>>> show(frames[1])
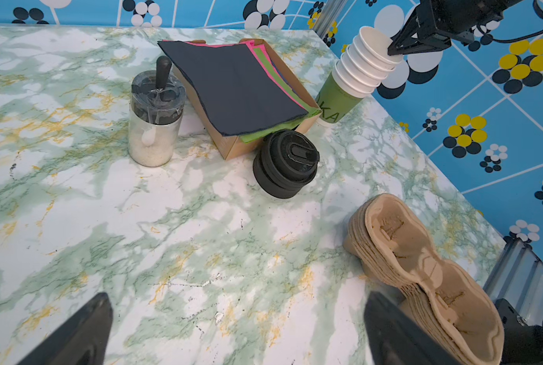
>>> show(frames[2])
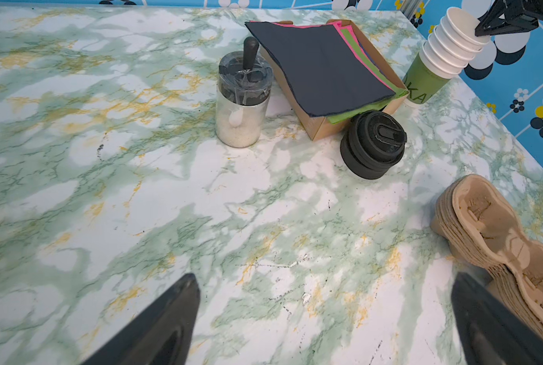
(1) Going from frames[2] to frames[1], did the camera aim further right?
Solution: yes
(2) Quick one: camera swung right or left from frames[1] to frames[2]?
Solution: left
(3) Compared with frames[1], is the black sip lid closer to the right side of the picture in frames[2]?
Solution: yes
